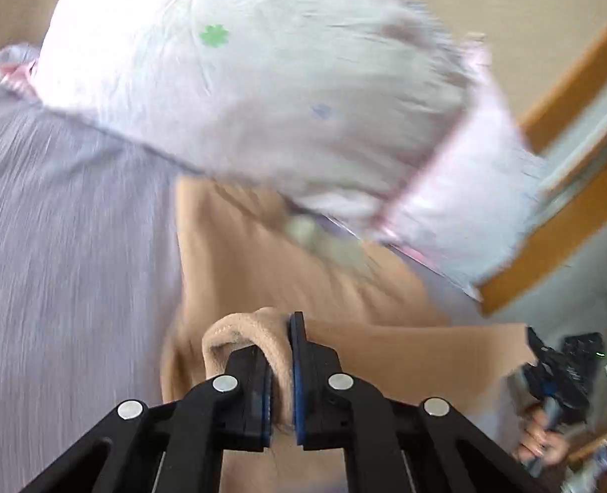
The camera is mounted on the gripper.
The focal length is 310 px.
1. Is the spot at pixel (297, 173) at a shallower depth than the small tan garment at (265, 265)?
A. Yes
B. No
B. No
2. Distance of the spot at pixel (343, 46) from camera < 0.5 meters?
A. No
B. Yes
B. Yes
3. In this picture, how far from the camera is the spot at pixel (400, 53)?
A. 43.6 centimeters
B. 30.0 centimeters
B. 30.0 centimeters
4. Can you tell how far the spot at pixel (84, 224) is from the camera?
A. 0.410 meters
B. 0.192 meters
B. 0.192 meters
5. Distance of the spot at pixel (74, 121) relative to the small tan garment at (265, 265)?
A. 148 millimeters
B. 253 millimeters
B. 253 millimeters
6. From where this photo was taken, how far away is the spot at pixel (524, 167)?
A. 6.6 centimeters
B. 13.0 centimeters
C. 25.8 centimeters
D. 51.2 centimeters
D. 51.2 centimeters
